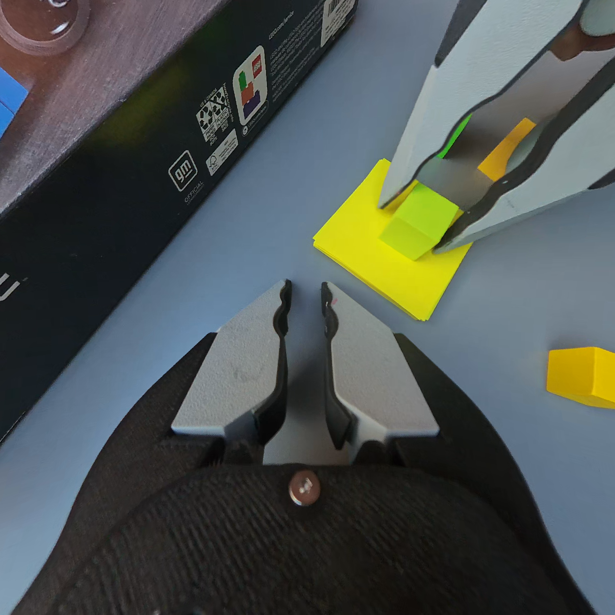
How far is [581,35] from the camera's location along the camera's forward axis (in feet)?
0.357

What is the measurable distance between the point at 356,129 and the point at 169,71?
0.128 m

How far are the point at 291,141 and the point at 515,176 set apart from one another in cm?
13.5

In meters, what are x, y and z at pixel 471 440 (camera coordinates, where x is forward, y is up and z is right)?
(0.061, -0.032, 0.039)

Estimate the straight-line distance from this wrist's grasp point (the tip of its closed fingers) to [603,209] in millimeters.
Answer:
220

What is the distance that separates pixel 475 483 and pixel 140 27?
18.5 centimetres

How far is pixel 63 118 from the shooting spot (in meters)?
0.090

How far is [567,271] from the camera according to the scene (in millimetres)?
169

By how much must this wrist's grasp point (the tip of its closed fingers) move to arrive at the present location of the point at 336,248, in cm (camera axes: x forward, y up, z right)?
(0.1, 2.0, 1.8)

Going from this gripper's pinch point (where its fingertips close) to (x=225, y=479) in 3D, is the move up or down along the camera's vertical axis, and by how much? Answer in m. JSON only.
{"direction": "down", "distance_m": 0.049}

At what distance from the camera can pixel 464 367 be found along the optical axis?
0.491 ft

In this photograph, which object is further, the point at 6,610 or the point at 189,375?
the point at 6,610

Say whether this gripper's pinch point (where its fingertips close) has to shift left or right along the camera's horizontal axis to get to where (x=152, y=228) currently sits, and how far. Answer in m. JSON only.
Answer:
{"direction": "left", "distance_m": 0.081}

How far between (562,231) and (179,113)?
0.795ft

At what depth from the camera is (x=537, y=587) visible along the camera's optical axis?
0.129 feet

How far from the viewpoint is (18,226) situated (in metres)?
0.085

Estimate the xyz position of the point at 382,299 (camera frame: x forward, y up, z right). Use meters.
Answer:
(0.156, 0.005, 0.046)

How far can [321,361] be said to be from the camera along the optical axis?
145 mm

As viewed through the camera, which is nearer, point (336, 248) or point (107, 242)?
point (107, 242)

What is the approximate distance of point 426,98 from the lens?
0.352 ft

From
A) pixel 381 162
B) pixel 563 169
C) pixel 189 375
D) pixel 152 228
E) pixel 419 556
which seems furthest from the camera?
pixel 381 162

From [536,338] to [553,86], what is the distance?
0.703 ft

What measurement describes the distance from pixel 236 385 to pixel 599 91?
15.1cm

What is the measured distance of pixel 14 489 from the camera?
120mm

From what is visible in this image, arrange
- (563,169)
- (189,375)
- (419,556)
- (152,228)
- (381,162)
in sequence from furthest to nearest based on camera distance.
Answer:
(381,162) > (152,228) > (563,169) > (189,375) > (419,556)

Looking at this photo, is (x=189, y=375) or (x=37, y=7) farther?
(x=37, y=7)

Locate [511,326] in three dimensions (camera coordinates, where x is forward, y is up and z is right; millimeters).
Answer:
(158, -11, 125)
